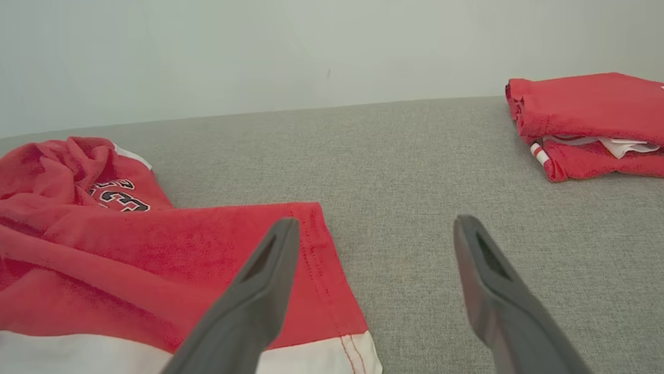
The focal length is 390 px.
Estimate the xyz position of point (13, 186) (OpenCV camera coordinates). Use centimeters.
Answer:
(-23.5, 0.0, 31.6)

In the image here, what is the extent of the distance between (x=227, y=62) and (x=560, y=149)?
54.8 cm

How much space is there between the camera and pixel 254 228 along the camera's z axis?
0.765 ft

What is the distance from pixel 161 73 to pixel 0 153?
266 millimetres

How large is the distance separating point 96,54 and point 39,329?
2.066 ft

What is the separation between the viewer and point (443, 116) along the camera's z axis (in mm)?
402

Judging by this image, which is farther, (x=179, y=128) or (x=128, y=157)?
(x=179, y=128)

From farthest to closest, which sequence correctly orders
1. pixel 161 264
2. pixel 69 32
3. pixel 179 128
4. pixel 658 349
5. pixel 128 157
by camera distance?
pixel 69 32, pixel 179 128, pixel 128 157, pixel 161 264, pixel 658 349

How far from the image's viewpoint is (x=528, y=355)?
6.4 centimetres

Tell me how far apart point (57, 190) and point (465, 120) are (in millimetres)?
335

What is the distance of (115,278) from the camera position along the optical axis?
0.667 ft

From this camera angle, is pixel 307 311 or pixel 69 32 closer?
pixel 307 311

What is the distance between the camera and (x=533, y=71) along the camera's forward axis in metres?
0.570

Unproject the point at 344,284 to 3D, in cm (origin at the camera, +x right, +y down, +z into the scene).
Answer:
(0.7, 5.6, 22.3)

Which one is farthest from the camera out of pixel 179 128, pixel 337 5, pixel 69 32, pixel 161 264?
pixel 69 32

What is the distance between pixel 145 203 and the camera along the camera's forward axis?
280mm

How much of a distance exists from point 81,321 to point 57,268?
34 millimetres

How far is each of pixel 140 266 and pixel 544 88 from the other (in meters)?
0.359

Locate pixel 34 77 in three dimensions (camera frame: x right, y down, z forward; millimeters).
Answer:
(-517, -189, 756)

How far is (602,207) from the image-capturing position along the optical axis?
237 millimetres

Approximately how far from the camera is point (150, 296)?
197 millimetres

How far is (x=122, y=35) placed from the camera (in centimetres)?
68.4
